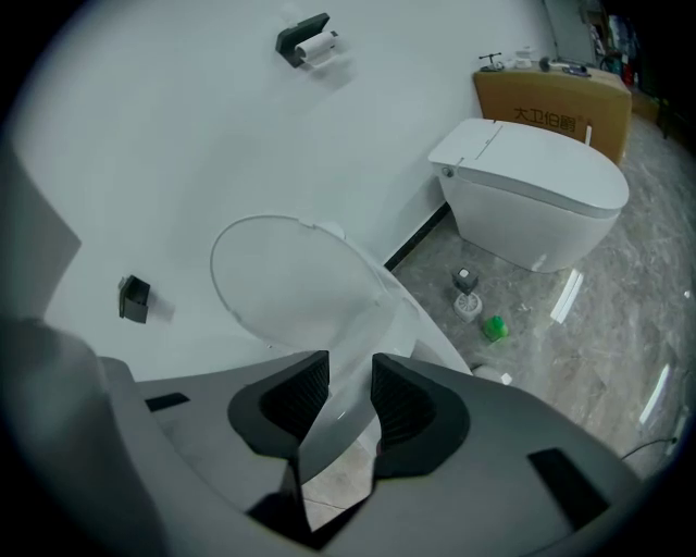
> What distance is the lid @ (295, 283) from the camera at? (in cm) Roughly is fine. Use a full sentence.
From the lens, the lid @ (295, 283) is about 37 cm away.
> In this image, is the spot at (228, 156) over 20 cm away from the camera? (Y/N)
Y
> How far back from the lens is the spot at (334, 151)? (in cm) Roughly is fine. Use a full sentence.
From the viewpoint of this photo, the spot at (334, 151) is 50 cm away.
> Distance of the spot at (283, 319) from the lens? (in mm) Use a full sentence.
The z-distance from the camera to the spot at (283, 319) is 402 mm.
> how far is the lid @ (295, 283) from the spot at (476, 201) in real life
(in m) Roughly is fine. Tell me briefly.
Straight-line distance, the spot at (476, 201) to the lid @ (295, 283): 0.66 m.
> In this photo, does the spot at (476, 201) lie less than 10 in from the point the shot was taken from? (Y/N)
N
